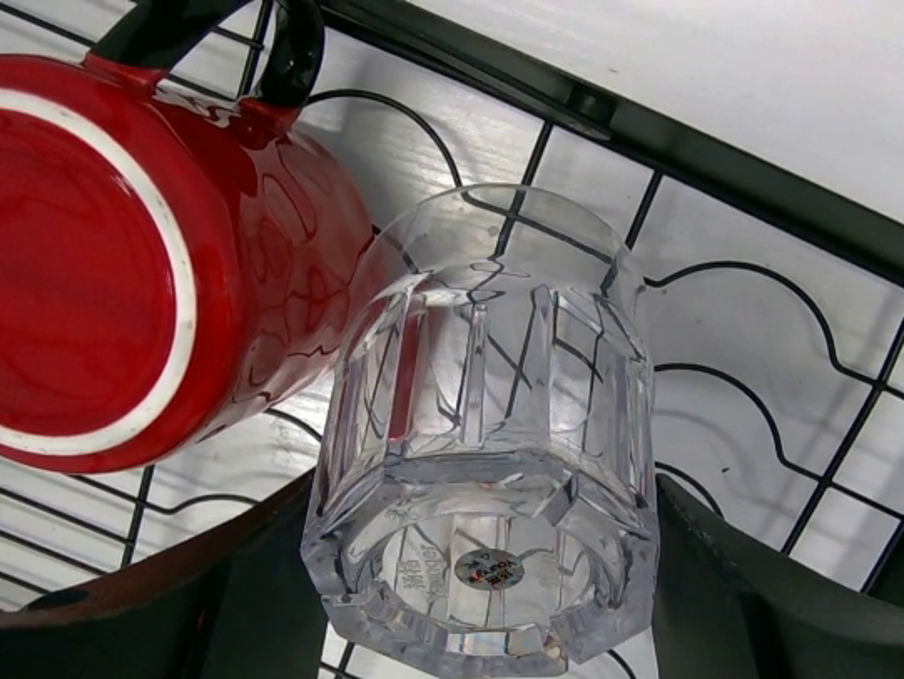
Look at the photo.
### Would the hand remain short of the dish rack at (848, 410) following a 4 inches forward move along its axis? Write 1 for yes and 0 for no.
0

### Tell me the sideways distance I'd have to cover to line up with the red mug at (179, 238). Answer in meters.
0.058 meters left, roughly.

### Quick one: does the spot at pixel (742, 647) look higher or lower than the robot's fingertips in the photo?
In the photo, the spot at pixel (742, 647) appears lower than the robot's fingertips.

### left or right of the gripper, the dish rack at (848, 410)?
That's right.

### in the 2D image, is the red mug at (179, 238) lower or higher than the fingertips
The red mug at (179, 238) is higher in the 2D image.

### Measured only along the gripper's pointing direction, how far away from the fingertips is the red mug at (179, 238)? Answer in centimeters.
Still 1.9 centimeters.

